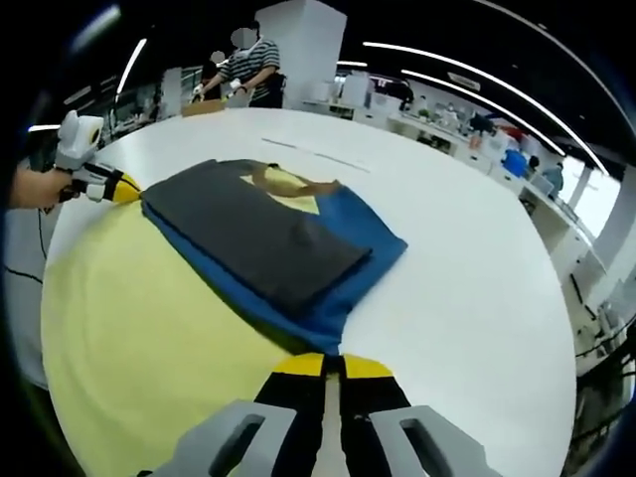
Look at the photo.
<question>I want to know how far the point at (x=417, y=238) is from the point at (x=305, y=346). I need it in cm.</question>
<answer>17.3 cm</answer>
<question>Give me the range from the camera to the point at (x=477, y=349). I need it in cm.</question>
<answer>12.9 cm</answer>
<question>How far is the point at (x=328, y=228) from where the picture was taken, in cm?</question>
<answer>20.4 cm</answer>
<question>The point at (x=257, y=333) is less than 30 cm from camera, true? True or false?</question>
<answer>True</answer>
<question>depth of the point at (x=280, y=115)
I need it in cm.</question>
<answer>81.1 cm</answer>
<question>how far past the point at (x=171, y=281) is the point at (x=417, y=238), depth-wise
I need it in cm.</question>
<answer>9.0 cm</answer>
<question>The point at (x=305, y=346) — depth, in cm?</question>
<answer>12.1 cm</answer>
